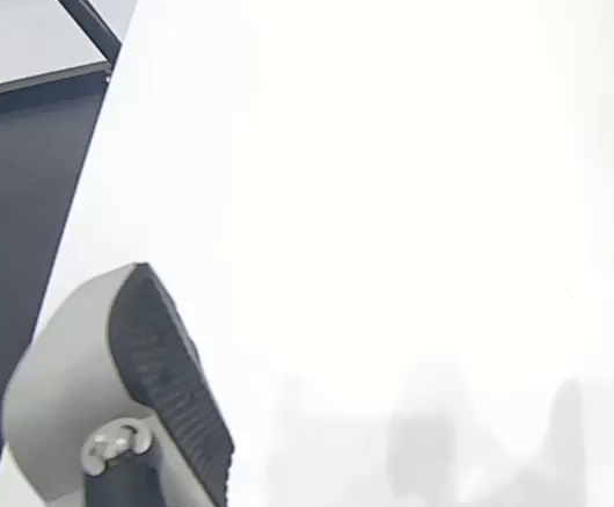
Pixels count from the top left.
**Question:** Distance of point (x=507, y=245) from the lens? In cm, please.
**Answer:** About 24.3 centimeters.

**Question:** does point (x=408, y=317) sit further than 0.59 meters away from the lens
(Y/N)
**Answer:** N

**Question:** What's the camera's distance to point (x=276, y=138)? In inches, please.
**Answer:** Roughly 12.4 inches from the viewpoint.

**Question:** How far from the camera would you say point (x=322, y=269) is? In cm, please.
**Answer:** Close to 26.8 centimeters.

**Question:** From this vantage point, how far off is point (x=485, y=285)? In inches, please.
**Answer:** Close to 9.4 inches.

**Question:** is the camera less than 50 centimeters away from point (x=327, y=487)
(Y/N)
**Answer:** Y

